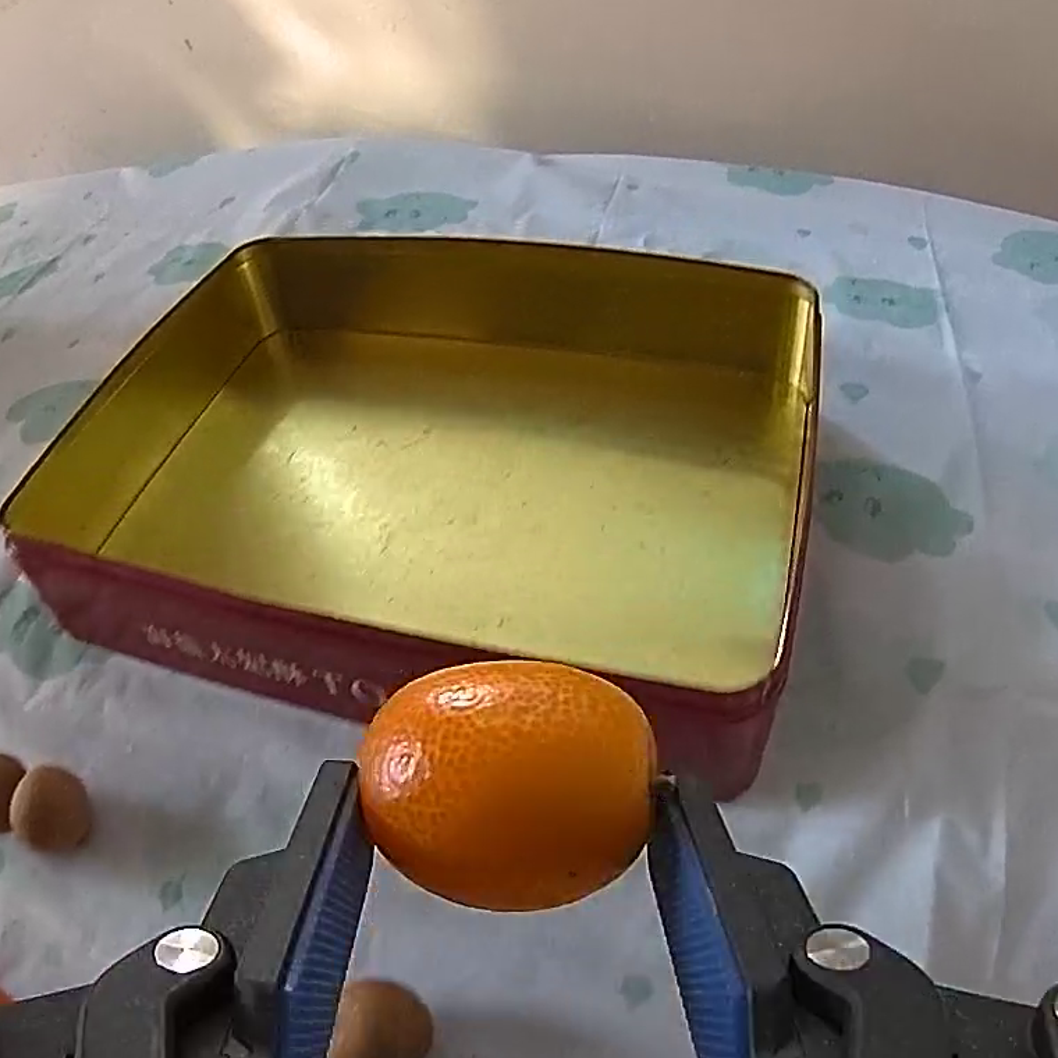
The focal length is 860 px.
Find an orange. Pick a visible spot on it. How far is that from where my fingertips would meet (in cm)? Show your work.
Where the fingertips would meet: at (515, 805), depth ≈ 12.9 cm
Orange: at (500, 776), depth ≈ 10.3 cm
Forward = object depth - fingertip depth = 10.3 - 12.9 = -2.6 cm
Right of the fingertips ≈ -0.2 cm
Down from the fingertips ≈ -1.1 cm
Distance = sqrt(forward^2 + right^2 + down^2) = sqrt((-2.6)^2 + (-0.2)^2 + (-1.1)^2) = 2.8 cm
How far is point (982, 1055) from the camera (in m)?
0.062
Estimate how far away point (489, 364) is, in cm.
33.7
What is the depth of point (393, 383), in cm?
33.5
